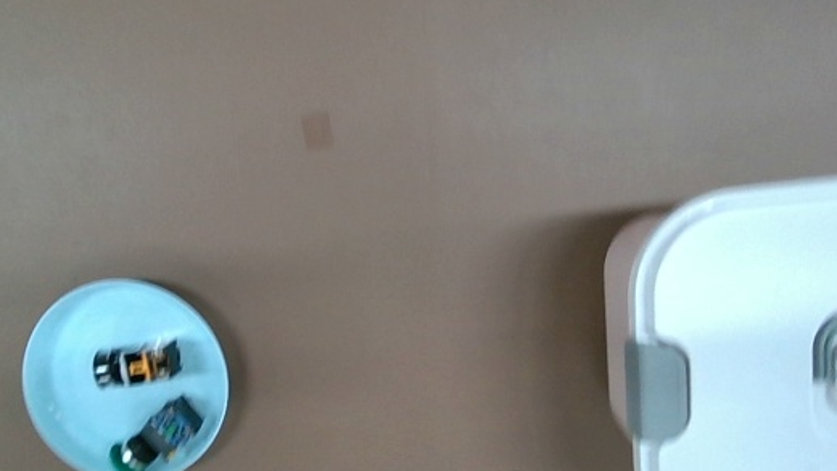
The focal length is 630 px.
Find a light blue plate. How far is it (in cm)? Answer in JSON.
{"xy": [82, 418], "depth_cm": 57.3}
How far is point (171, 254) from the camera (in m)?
0.55
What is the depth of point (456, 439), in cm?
55.6
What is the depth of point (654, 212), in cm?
52.2
